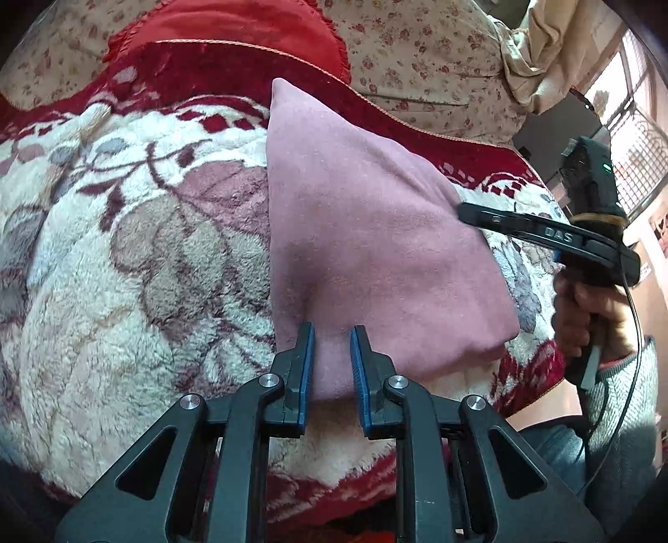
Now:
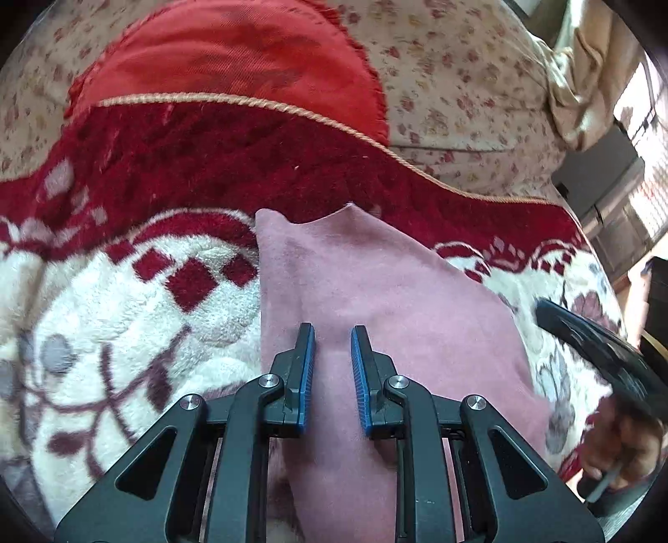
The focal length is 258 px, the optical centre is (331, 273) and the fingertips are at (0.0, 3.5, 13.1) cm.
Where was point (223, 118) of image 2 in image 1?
[238, 53]
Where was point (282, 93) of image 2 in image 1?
[275, 45]
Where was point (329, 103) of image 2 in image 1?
[307, 54]
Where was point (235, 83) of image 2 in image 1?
[245, 36]
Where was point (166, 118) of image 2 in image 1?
[203, 50]
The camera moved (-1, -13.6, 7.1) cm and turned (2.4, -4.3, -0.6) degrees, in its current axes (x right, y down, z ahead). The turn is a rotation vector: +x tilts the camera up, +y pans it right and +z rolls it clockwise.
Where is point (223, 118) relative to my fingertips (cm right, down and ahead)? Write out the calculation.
In image 1: (238, 53)
Lens distortion: too large to triangulate
Estimated depth ≈ 14.9 cm
Right of the camera ≈ -7.7 cm
Down from the camera ≈ -11.1 cm
Offset = (right, down, depth) - fingertips = (-7.7, -11.1, 14.9) - (0.0, 3.5, 13.1) = (-7.7, -14.6, 1.8) cm
Would the fingertips close on that exact spot? no
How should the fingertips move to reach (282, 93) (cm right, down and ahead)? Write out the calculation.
In image 1: (275, 45)
Lens distortion: too large to triangulate
Estimated depth ≈ 17.8 cm
Right of the camera ≈ -4.2 cm
Down from the camera ≈ -15.4 cm
Offset = (right, down, depth) - fingertips = (-4.2, -15.4, 17.8) - (0.0, 3.5, 13.1) = (-4.2, -18.9, 4.7) cm
Would the fingertips close on that exact spot? no
